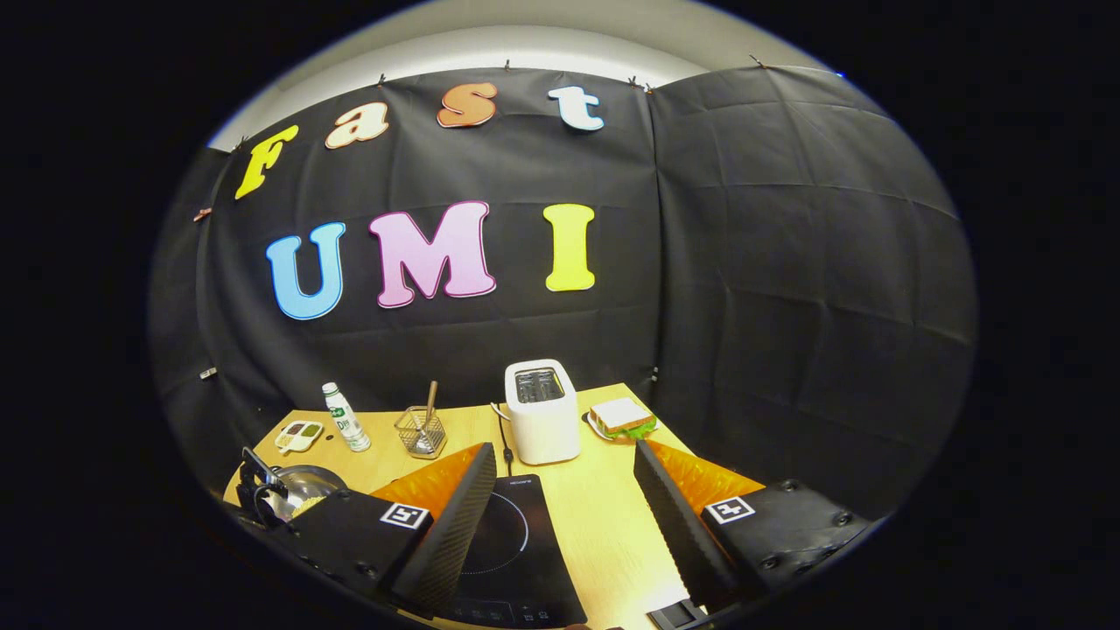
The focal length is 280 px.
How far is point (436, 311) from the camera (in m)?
0.78
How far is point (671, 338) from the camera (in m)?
1.04
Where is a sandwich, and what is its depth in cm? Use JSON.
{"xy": [619, 416], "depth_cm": 56.2}
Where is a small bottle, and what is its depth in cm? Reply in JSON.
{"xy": [344, 416], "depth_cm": 46.3}
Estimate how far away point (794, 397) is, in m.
0.59
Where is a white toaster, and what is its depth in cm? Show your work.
Pixel: (542, 403)
Endpoints: (510, 416), (578, 405)
Size in pixels = √((578 - 510)² + (416 - 405)²) = 69 px
Physical size ≈ 11.9 cm
Distance = focal length × physical size / size in pixels = 280 × 11.9 / 69 = 48.3 cm
